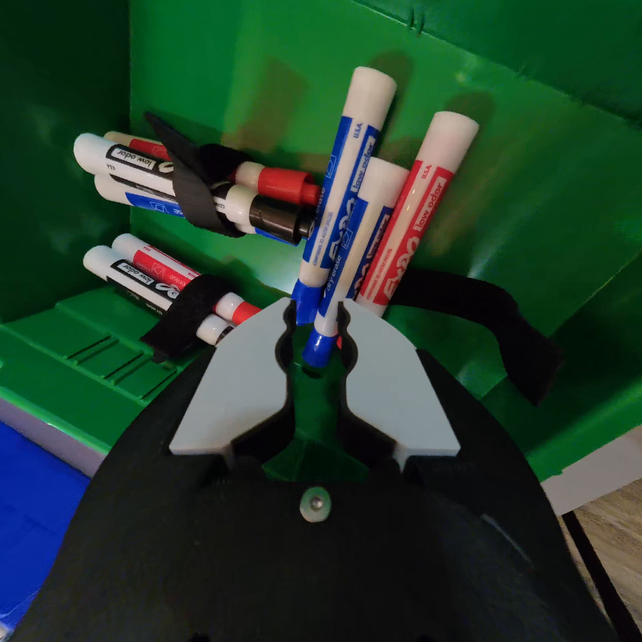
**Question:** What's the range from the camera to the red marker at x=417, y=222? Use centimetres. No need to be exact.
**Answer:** 12

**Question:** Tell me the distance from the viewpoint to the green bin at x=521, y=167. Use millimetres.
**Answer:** 117

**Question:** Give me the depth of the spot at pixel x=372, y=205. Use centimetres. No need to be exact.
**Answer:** 12

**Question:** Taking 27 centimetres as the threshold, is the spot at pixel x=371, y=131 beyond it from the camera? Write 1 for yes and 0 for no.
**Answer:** 0

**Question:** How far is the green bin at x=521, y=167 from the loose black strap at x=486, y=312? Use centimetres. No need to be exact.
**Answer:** 7

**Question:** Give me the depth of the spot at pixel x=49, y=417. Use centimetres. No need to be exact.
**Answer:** 13

